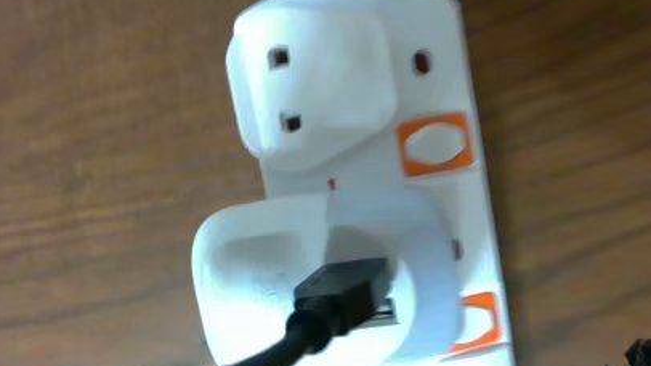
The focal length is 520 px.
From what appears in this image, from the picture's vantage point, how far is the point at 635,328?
16.3 cm

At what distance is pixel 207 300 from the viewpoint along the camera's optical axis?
132mm

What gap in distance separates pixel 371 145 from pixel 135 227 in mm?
100

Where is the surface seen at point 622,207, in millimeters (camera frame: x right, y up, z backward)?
(95, -8, -161)

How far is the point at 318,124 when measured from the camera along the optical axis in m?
0.150

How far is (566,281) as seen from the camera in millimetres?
166

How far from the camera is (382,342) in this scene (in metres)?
0.120

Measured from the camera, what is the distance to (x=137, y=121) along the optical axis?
0.192 m

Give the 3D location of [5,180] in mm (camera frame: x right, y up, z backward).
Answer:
(-123, 1, -206)

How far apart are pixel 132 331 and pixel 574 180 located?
0.169 metres

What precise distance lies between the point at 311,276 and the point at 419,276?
2.5 centimetres

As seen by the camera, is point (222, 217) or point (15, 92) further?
point (15, 92)

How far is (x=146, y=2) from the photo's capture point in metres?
0.188

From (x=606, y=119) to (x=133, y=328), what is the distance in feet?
0.602

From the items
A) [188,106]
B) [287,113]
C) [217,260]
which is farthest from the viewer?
[188,106]

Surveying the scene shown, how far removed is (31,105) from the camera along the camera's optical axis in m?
0.201

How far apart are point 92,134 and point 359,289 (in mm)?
141

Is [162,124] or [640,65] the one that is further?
[162,124]

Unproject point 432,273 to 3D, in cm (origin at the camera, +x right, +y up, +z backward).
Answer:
(2.5, -2.1, -11.9)

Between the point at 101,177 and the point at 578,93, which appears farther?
the point at 101,177

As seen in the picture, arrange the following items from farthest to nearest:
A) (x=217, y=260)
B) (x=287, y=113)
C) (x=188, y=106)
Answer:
(x=188, y=106) → (x=287, y=113) → (x=217, y=260)

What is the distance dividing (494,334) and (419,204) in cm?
5.6

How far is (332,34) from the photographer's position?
14.8 cm
